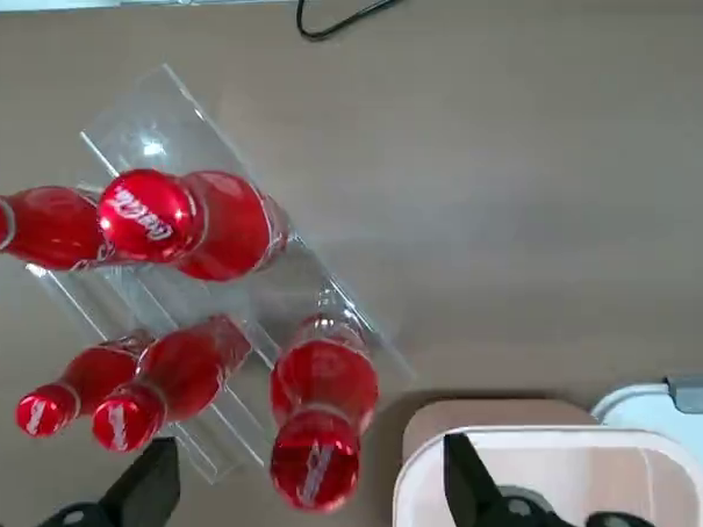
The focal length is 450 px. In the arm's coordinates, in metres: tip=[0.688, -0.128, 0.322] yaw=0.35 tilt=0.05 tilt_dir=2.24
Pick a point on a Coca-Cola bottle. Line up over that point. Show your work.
Coca-Cola bottle: pixel (315, 424)
Where the gripper would land: (315, 437)
Offset right in the image ≈ 0.001 m
Offset up in the image ≈ 0.010 m
Image right, in the arm's axes = (cos(yaw), sin(yaw)) = (cos(0.35), sin(0.35)) = (0.939, 0.343)
Image up, in the arm's axes = (-sin(yaw), cos(yaw)) = (-0.343, 0.939)
Move = offset right × image right + offset up × image up = 0.001 × (0.939, 0.343) + 0.010 × (-0.343, 0.939) = (-0.002, 0.010) m
Target = tip + move = (0.688, -0.128) + (-0.002, 0.010) = (0.686, -0.118) m
Distance to move = √((-0.002)² + 0.010²) = 0.010 m
Lined up before the move (within 0.02 m)? 0.010 < 0.02, so yes
